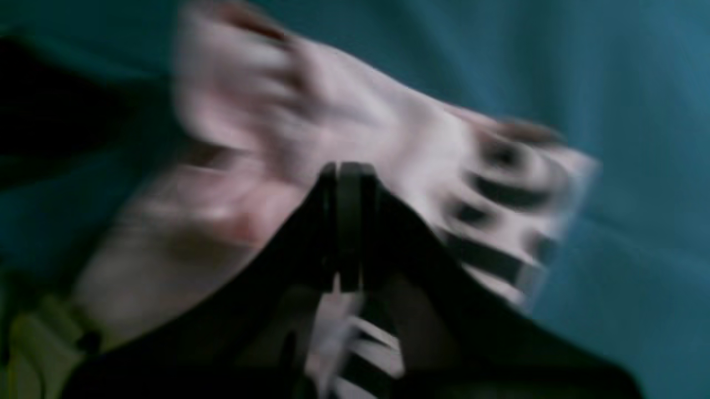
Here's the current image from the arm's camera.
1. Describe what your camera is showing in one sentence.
A dark gripper reaches in from the bottom over a blurry, crumpled pale pink and white cloth-like item with black markings, lying on a dark teal surface.
2. How far apart, point to point, are the spot @ [333, 117] and the spot at pixel [106, 248] in inches?
~6.7 inches
3. In this picture, how far from the camera is the spot @ [333, 117] in inches?
~7.5 inches
4. Is it the spot at pixel [404, 50] or the spot at pixel [496, 170] that's farther from the camera?
the spot at pixel [404, 50]
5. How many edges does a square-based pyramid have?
A square-based pyramid has eight edges.
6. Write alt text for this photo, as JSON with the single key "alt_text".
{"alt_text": "Blurry wrist-camera view of a black gripper above rumpled pale fabric with black marks on a teal background"}
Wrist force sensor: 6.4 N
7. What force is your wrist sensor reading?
The wrist force sensor reads 6.4 N.
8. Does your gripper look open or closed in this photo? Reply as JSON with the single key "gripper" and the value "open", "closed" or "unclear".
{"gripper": "closed"}
9. How far is the spot at pixel [705, 68] to the spot at pixel [507, 288] in inches?
~8.8 inches
